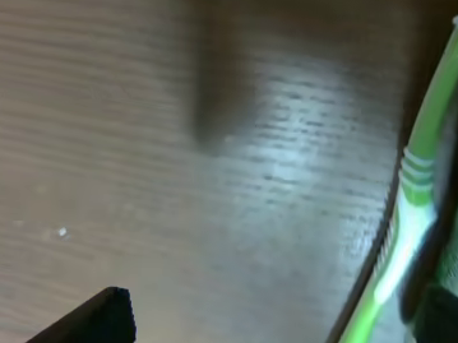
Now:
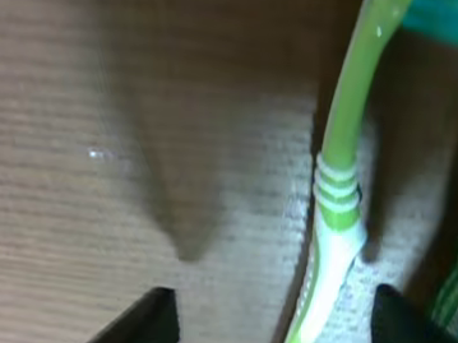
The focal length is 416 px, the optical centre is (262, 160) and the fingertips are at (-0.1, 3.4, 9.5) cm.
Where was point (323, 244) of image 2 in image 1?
[402, 217]
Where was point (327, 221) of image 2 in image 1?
[407, 198]
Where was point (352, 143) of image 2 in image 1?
[433, 139]
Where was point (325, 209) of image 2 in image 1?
[407, 189]
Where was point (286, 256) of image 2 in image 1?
[368, 230]
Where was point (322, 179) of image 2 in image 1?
[407, 164]
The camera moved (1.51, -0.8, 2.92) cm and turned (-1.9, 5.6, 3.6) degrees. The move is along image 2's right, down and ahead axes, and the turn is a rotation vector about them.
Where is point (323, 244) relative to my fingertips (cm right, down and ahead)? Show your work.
In image 1: (402, 217)
Lens distortion: small
With the camera's turn undone = (402, 217) rotated by (1.9, -5.6, -3.6) degrees = (360, 194)
Disparity in y = 194 - 244 = -50 px
Pixels from centre = 194 - 160 = 34 px
Depth = (focal length * move down - pixels from centre * move ahead) / disparity = (416 * (-0.8) - 34 * 2.92) / (-50) = (-332.8 - 99.28) / (-50) = -432.08 / (-50) = 8.6 cm
Right of the camera = (x - centre x) * depth / focal length = (323 - 262) * 8.6 / 416 = 1.3 cm
Down from the camera = (y - centre y) * depth / focal length = (244 - 160) * 8.6 / 416 = 1.7 cm
From the fingertips = (right, down, depth) - fingertips = (1.3, 1.7, 8.6) - (-0.1, 3.4, 9.5) = (1.4, -1.7, -0.9) cm
Would closing now pinch that exact spot? no
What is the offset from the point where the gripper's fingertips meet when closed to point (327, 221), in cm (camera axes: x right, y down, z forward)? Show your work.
In image 1: (407, 198)
Lens distortion: small
With the camera's turn undone = (407, 198) rotated by (1.9, -5.6, -3.6) degrees = (364, 176)
Disparity in y = 176 - 221 = -45 px
Pixels from centre = 176 - 160 = 16 px
Depth = (focal length * move down - pixels from centre * move ahead) / disparity = (416 * (-0.8) - 16 * 2.92) / (-45) = (-332.8 - 46.72) / (-45) = -379.52 / (-45) = 8.4 cm
Right of the camera = (x - centre x) * depth / focal length = (327 - 262) * 8.4 / 416 = 1.3 cm
Down from the camera = (y - centre y) * depth / focal length = (221 - 160) * 8.4 / 416 = 1.2 cm
From the fingertips = (right, down, depth) - fingertips = (1.3, 1.2, 8.4) - (-0.1, 3.4, 9.5) = (1.4, -2.2, -1.1) cm
Would closing now pinch that exact spot? no
